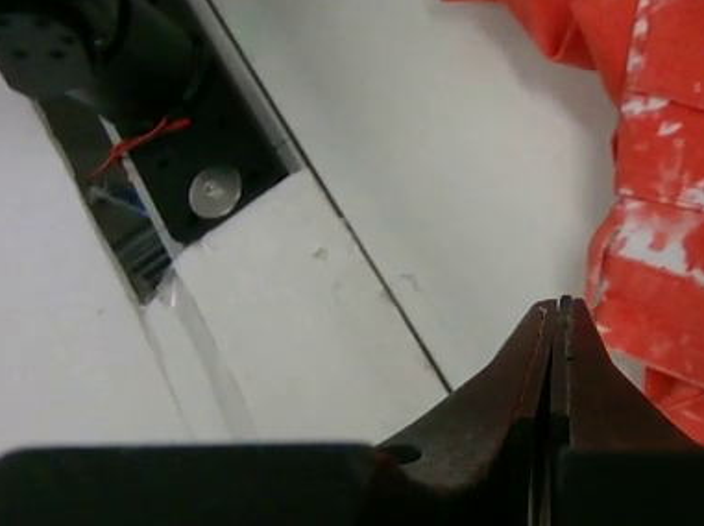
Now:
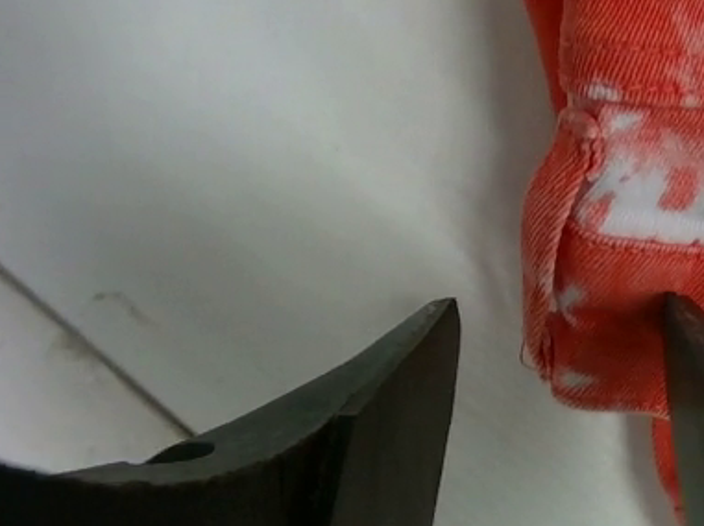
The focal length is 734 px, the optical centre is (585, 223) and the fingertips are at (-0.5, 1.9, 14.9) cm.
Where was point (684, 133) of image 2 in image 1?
[662, 215]
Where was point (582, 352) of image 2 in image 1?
[608, 314]
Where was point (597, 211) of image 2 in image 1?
[619, 245]
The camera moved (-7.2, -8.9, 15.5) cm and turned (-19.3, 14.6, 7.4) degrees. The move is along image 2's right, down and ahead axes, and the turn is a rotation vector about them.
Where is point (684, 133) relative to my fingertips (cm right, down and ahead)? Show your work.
Match in image 1: (662, 215)
Lens distortion: small
With the camera's turn undone = (662, 215) rotated by (19.3, -14.6, -7.4) degrees = (453, -43)
Parallax in x = 453 - 684 = -231 px
Pixels from centre = 453 - 585 = -132 px
Depth = (focal length * move right - pixels from centre * move ahead) / parallax = (734 * (-7.2) - (-132) * 15.5) / (-231) = (-5284.8 - (-2046)) / (-231) = -3238.8 / (-231) = 14.0 cm
Right of the camera = (x - centre x) * depth / focal length = (684 - 585) * 14.0 / 734 = 1.9 cm
Down from the camera = (y - centre y) * depth / focal length = (133 - 223) * 14.0 / 734 = -1.7 cm
Offset = (right, down, depth) - fingertips = (1.9, -1.7, 14.0) - (-0.5, 1.9, 14.9) = (2.4, -3.6, -0.9) cm
Would closing now pinch that exact spot? no
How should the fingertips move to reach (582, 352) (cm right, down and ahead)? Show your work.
Match in image 1: (608, 314)
Lens distortion: small
With the camera's turn undone = (608, 314) rotated by (19.3, -14.6, -7.4) degrees = (411, 71)
Parallax in y = 71 - 352 = -281 px
Pixels from centre = 71 - 223 = -152 px
Depth = (focal length * move down - pixels from centre * move ahead) / parallax = (734 * (-8.9) - (-152) * 15.5) / (-281) = (-6532.6 - (-2356)) / (-281) = -4176.6 / (-281) = 14.9 cm
Right of the camera = (x - centre x) * depth / focal length = (582 - 585) * 14.9 / 734 = -0.1 cm
Down from the camera = (y - centre y) * depth / focal length = (352 - 223) * 14.9 / 734 = 2.6 cm
Offset = (right, down, depth) - fingertips = (-0.1, 2.6, 14.9) - (-0.5, 1.9, 14.9) = (0.4, 0.7, 0.0) cm
Would closing now pinch that exact spot? yes
